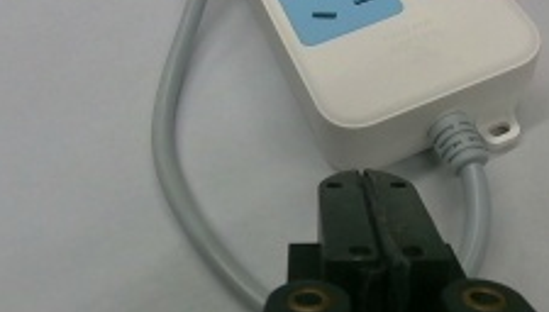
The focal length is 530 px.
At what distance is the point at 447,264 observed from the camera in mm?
76

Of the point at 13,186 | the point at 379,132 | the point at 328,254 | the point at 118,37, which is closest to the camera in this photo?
the point at 328,254

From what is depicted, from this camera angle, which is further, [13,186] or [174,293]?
[13,186]

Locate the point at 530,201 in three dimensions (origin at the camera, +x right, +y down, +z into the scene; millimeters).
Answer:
(80, 14, 158)

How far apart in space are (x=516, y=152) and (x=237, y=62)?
10.5cm

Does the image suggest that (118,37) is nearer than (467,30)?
No

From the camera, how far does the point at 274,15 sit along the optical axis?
0.173m

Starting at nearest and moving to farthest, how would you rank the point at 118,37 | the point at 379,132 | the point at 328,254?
the point at 328,254
the point at 379,132
the point at 118,37

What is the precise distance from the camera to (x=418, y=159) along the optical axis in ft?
0.562

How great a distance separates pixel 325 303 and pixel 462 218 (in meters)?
0.102

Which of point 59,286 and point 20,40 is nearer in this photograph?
point 59,286

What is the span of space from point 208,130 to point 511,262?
10.9 cm

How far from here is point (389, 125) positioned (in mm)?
151

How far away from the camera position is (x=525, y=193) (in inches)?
6.27

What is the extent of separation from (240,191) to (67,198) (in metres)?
0.060

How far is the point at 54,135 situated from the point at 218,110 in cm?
6.1

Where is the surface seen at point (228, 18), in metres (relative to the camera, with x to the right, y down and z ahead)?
(-0.018, -0.055, 0.217)

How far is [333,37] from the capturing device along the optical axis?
0.537 ft

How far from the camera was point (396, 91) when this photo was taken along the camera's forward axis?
0.496 feet

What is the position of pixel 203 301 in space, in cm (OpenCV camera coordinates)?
(-2.1, 4.4, 16.0)

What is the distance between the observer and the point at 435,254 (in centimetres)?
7.6

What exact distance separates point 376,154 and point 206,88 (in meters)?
0.073

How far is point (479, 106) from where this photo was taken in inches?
6.11
